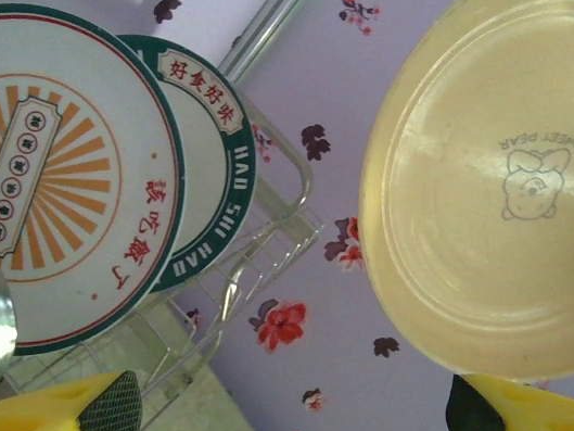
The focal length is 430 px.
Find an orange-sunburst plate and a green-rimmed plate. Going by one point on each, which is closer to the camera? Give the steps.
Orange-sunburst plate: pixel (39, 180), depth ≈ 22.9 cm
Green-rimmed plate: pixel (213, 159), depth ≈ 29.5 cm
Depths: 22.9 < 29.5
Closer to the camera: orange-sunburst plate
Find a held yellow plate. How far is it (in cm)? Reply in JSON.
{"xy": [506, 191], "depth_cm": 20.9}
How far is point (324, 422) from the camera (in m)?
0.716
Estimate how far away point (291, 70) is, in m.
0.673
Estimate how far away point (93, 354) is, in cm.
60.0
